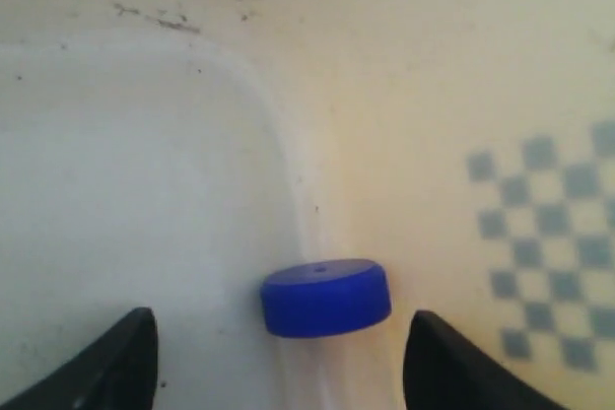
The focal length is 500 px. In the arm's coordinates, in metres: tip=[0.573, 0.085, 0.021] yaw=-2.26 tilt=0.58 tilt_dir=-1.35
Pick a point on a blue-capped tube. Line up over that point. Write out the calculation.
Blue-capped tube: at (326, 297)
Spot straight below the gripper: (264, 335)
Error right in the picture ~ 0.005 m
Error up in the picture ~ 0.012 m
Picture right, in the arm's axes = (cos(yaw), sin(yaw)) = (cos(-2.26), sin(-2.26)) = (-0.636, -0.772)
Picture up, in the arm's axes = (-sin(yaw), cos(yaw)) = (0.772, -0.636)
Move = error right * picture right + error up * picture up = 0.005 * (-0.636, -0.772) + 0.012 * (0.772, -0.636) = (0.006, -0.011) m
Goal = tip + move = (0.573, 0.085) + (0.006, -0.011) = (0.579, 0.074) m
Distance to move = sqrt(0.006**2 + (-0.011)**2) = 0.013 m
Lined up before the move (within 0.02 m)? 0.013 < 0.02, so yes
